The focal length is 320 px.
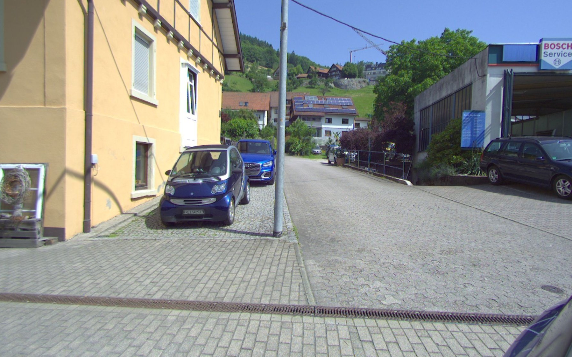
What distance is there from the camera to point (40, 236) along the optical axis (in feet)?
17.9

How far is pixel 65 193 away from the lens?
5.64 metres

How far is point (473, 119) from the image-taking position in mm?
13183

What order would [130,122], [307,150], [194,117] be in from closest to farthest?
[130,122]
[194,117]
[307,150]

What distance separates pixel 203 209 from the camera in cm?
619

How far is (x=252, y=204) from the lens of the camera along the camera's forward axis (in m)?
8.17

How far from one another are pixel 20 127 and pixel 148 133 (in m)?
2.93

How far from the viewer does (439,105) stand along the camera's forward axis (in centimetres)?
1885

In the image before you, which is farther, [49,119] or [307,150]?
[307,150]

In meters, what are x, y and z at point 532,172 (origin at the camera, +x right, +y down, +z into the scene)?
(6.90, -0.17, 8.95)

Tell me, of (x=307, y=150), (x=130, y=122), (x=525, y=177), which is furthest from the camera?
(x=307, y=150)

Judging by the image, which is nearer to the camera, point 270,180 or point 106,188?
point 106,188

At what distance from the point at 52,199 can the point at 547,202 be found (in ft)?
34.8

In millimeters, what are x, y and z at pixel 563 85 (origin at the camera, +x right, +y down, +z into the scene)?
(13833, -4484, 15859)

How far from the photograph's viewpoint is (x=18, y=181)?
549 cm

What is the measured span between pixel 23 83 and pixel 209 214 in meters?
4.09

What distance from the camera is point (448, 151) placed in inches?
550

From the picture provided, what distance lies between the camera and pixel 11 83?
5.71 meters

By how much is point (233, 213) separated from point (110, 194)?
2865mm

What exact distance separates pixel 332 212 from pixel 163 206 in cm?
366

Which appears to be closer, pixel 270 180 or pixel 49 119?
pixel 49 119

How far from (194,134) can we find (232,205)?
18.7 feet

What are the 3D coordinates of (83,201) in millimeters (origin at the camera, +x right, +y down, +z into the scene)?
(-3917, 432, 6051)
